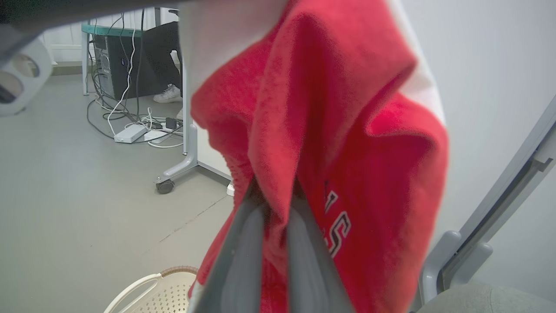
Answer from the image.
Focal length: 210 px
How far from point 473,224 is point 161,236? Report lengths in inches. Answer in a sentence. The actual distance between point 161,236 and point 473,224 is close to 35.7 in.
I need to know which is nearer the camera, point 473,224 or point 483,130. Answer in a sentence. Of point 473,224 and point 483,130, nearest the camera position is point 483,130.
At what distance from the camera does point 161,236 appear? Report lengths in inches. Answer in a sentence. The range from the camera to point 161,236 is 26.7 in.
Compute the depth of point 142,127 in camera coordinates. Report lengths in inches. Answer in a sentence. From where the picture was taken, point 142,127 is about 50.0 in away.
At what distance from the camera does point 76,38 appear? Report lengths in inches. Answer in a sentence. The scene depth at point 76,38 is 70.9 in.
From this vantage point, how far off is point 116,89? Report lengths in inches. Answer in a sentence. Point 116,89 sits 58.6 in from the camera.
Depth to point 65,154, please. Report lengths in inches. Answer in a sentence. From the viewpoint of this photo, point 65,154 is 37.7 in away.
